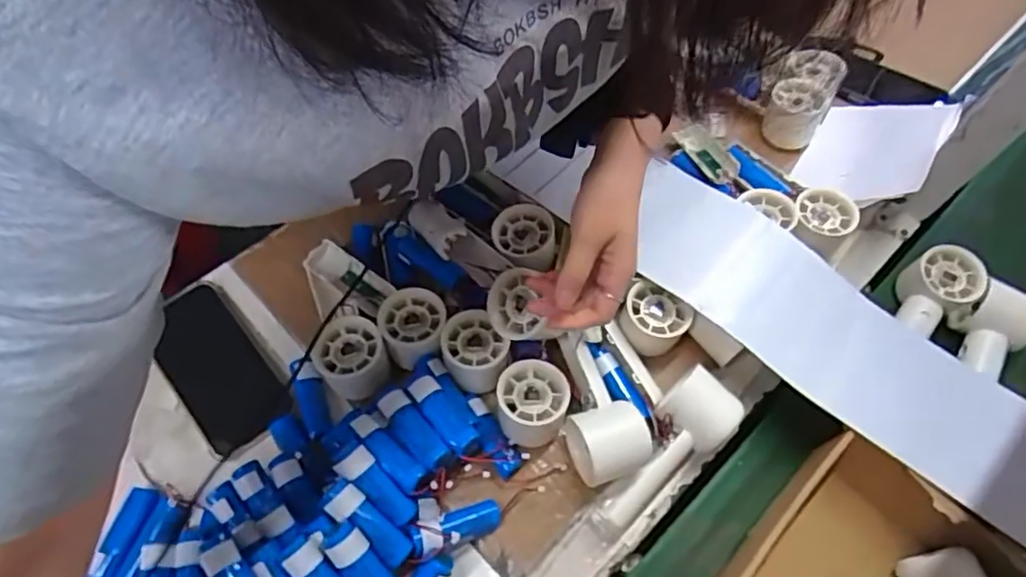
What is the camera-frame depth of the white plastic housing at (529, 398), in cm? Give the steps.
Edge pixels: (533, 359), (533, 448)
Actual span parallel to the image plane ≈ 7.5 cm
Apparent span = 448 − 359 = 89 px
Focal length ≈ 620 px
Distance from the camera = focal length × actual span ÷ apparent span = 620 × 7.5 ÷ 89 = 52.2 cm
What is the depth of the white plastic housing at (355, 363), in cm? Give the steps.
Edge pixels: (350, 315), (350, 401)
Actual span parallel to the image plane ≈ 7.5 cm
Apparent span = 401 − 315 = 86 px
Distance from the camera = focal length × actual span ÷ apparent span = 620 × 7.5 ÷ 86 = 54.1 cm
